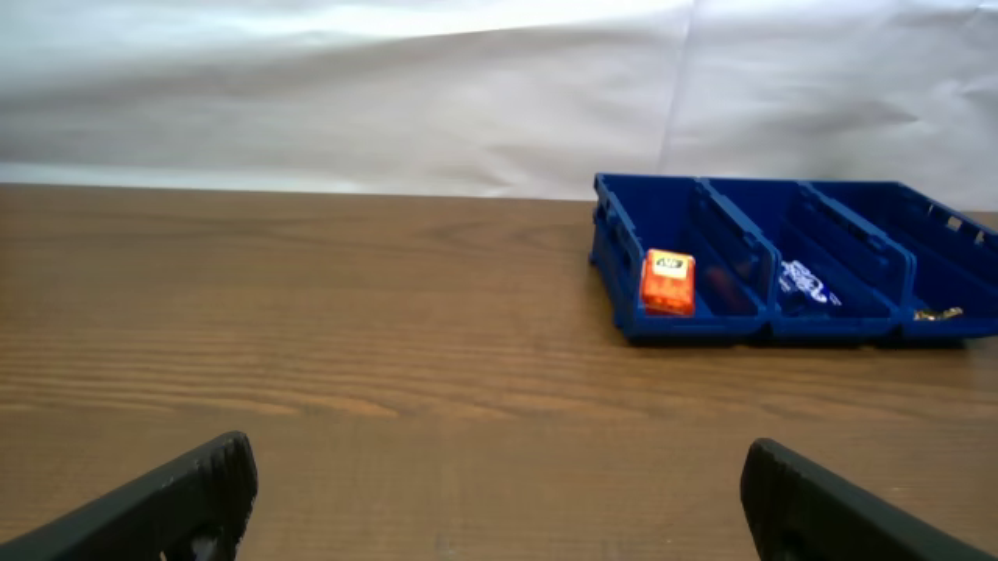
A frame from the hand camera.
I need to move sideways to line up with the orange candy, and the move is 12.0 cm to the right.
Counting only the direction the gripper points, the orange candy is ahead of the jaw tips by 29.1 cm.
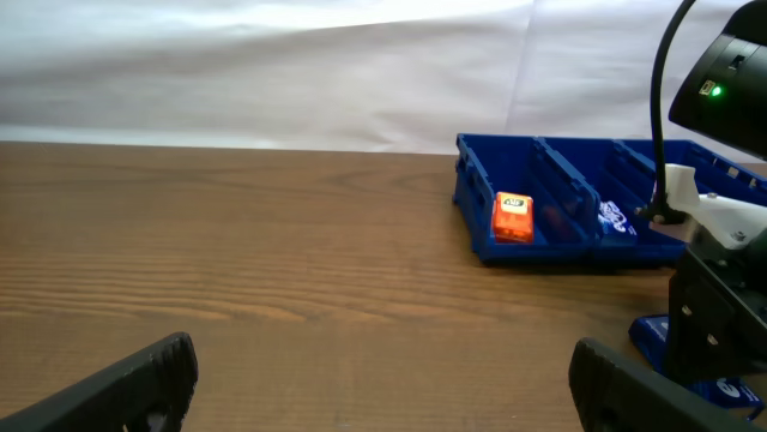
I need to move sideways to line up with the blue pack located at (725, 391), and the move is 22.2 cm to the right.
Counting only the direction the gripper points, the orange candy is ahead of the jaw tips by 29.3 cm.
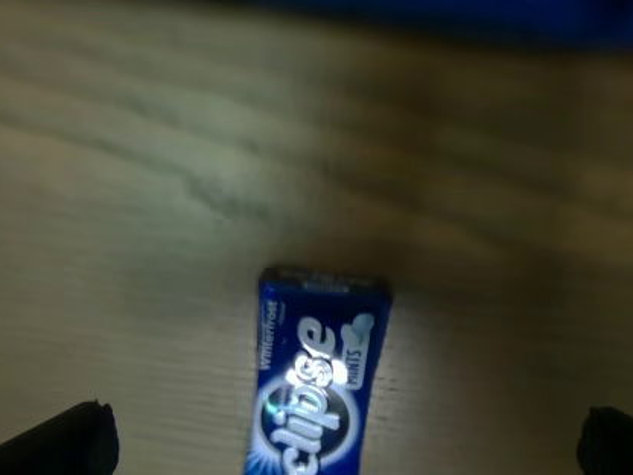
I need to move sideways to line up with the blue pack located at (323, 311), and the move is 0.9 cm to the left.
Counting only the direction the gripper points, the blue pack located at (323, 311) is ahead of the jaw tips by 4.1 cm.
